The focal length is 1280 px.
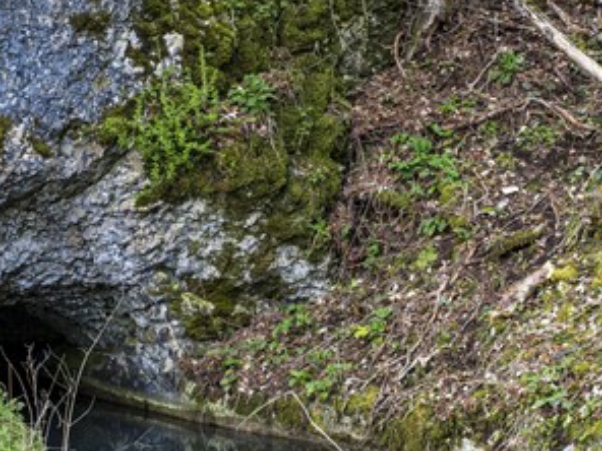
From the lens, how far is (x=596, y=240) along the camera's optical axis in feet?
32.8

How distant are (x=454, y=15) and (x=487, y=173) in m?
2.34

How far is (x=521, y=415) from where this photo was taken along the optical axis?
9.05 metres

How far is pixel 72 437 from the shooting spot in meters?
11.1

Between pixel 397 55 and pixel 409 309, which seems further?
pixel 397 55

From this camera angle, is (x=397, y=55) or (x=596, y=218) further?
(x=397, y=55)

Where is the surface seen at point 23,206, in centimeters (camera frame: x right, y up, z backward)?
(-233, 16, -1092)

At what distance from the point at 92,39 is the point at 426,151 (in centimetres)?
310

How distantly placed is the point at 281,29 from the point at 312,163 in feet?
4.55

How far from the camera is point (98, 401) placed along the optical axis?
12168 mm

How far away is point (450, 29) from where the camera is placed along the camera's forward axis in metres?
12.7

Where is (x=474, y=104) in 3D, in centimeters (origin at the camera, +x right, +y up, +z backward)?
(161, 112, -1183)

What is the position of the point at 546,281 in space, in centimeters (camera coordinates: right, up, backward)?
(191, -44, -992)

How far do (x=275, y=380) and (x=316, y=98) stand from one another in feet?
9.15

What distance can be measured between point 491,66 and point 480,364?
3.63 meters

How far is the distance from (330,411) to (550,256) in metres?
2.13

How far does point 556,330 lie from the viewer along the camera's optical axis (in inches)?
372

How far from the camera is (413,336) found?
33.5 ft

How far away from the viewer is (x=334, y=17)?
40.3 ft

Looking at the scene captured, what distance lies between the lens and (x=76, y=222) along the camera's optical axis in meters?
11.1
